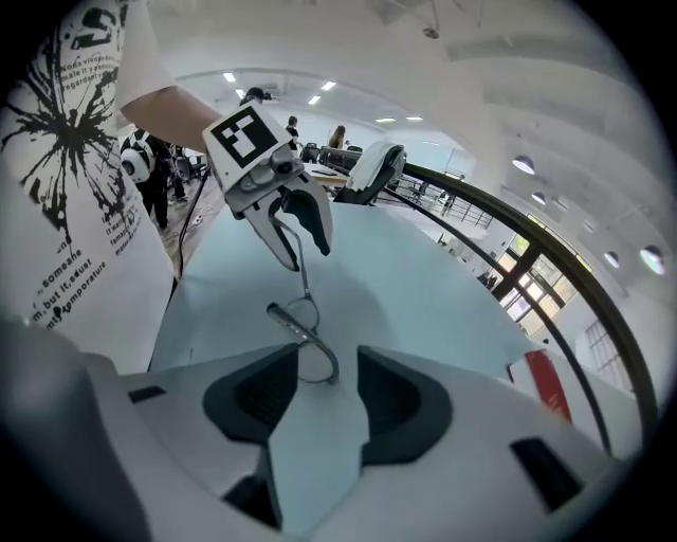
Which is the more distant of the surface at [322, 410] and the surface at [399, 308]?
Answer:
the surface at [399, 308]
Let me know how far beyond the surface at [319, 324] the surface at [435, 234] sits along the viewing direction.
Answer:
362.6 cm
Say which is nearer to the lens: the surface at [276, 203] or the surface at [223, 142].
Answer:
the surface at [223, 142]
